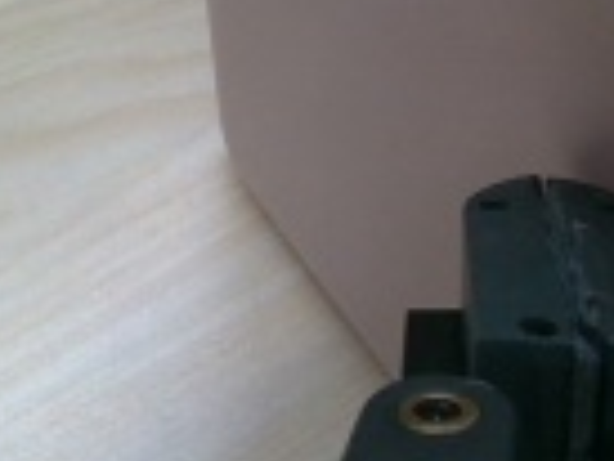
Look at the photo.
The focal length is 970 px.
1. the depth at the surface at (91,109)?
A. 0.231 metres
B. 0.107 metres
A
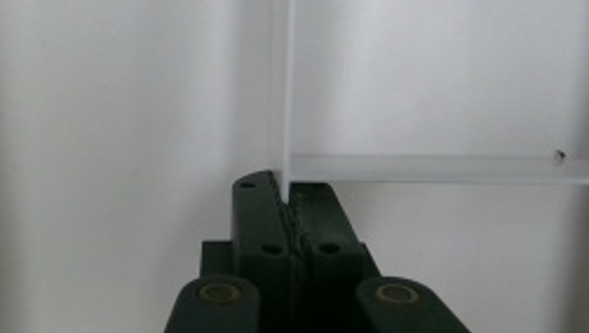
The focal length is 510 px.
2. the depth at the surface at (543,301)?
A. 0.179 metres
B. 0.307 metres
A
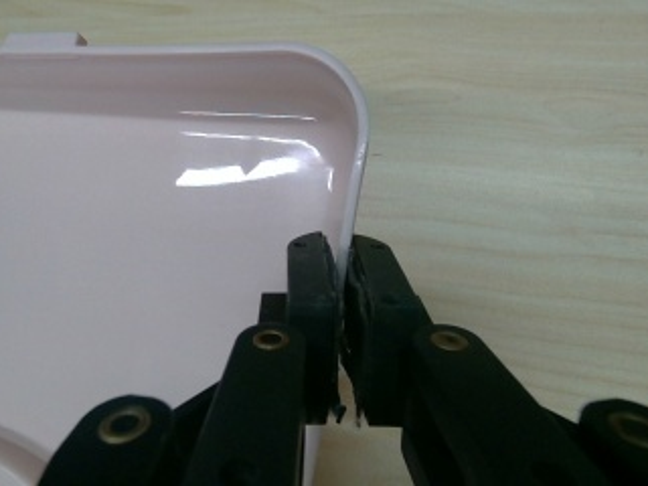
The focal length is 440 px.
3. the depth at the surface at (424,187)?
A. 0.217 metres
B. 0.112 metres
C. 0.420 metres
A
